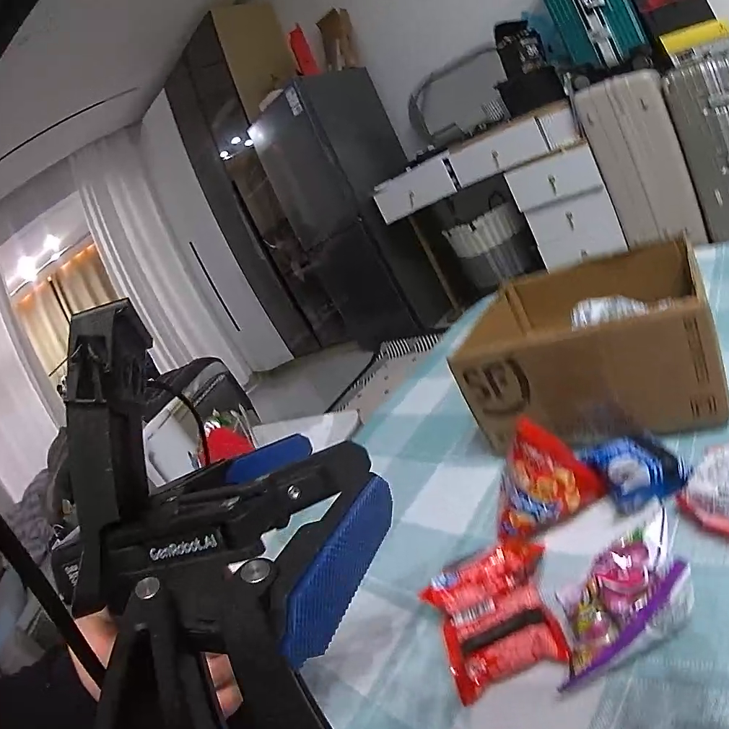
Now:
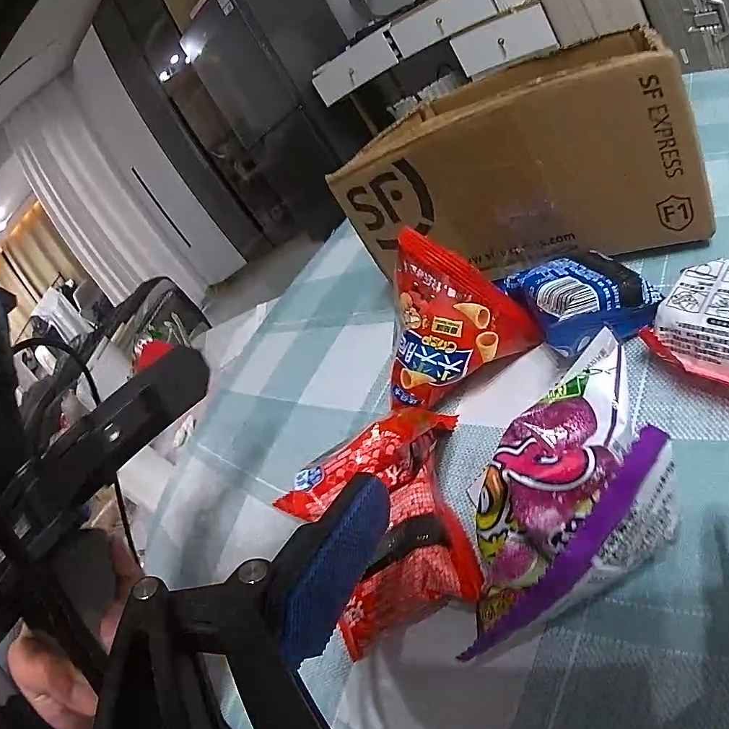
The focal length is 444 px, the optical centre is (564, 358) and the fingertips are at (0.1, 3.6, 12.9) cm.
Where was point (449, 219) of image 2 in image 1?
[541, 402]
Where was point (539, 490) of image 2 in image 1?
[617, 591]
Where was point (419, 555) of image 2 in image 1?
[532, 630]
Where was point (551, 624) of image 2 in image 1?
[613, 671]
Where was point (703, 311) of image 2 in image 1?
[717, 483]
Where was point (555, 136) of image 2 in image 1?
[623, 354]
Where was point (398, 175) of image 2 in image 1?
[505, 367]
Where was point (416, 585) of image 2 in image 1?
[528, 648]
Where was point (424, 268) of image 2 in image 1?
[533, 446]
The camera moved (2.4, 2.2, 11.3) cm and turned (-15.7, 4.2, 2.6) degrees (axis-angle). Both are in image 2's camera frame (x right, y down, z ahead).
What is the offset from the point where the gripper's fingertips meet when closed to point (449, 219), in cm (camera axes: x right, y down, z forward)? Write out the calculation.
In image 1: (541, 402)
Lens distortion: too large to triangulate
Depth ≈ 25.8 cm
Right of the camera ≈ -7.1 cm
Down from the camera ≈ -8.6 cm
Offset = (right, down, depth) − fingertips = (-7.1, -8.6, 25.8) − (0.1, 3.6, 12.9) = (-7.2, -12.2, 12.9) cm
If I closed now, would that point be between the fingertips? no
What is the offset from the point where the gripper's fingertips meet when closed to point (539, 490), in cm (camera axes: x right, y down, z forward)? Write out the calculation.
In image 1: (617, 591)
Lens distortion: too large to triangulate
Depth ≈ 12.7 cm
Right of the camera = (x − centre x) × depth / focal length = (539 − 564) × 12.7 / 444 = -0.7 cm
Down from the camera = (y − centre y) × depth / focal length = (490 − 358) × 12.7 / 444 = 3.8 cm
Offset = (right, down, depth) − fingertips = (-0.7, 3.8, 12.7) − (0.1, 3.6, 12.9) = (-0.8, 0.2, -0.2) cm
If I closed now, would that point be between the fingertips? yes
